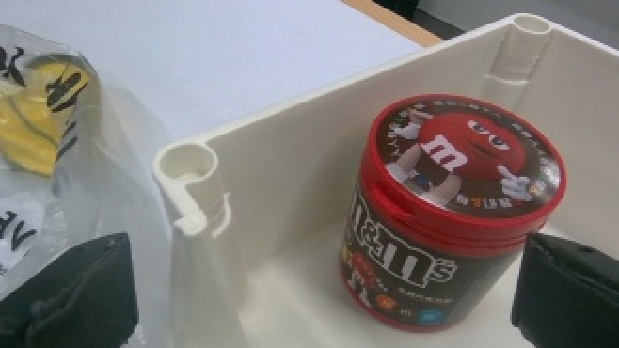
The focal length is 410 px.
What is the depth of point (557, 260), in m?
0.078
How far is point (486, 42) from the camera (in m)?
0.184
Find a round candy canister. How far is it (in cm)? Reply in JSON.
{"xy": [463, 185], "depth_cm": 12.3}
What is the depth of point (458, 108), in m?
0.149
